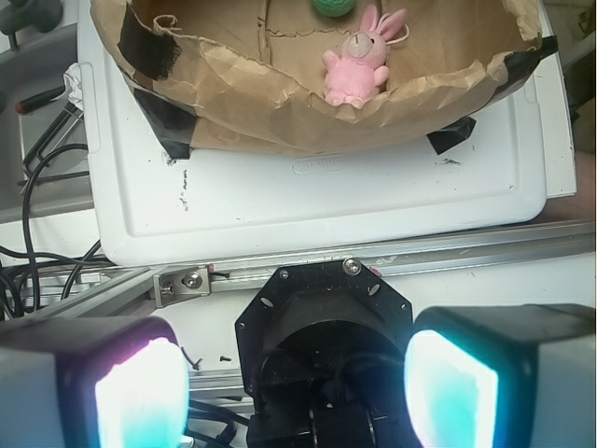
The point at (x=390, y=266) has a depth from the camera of 27.2 cm.
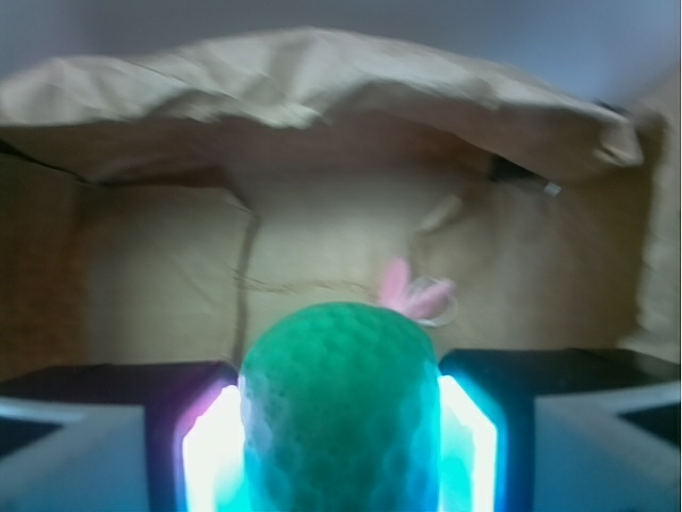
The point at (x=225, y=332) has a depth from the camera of 19.3 cm.
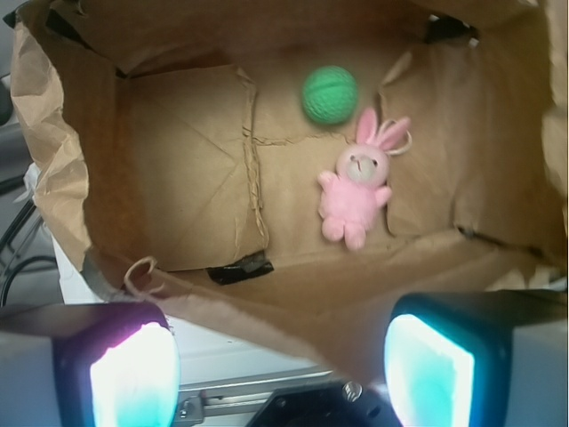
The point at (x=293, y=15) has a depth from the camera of 19.2 cm.
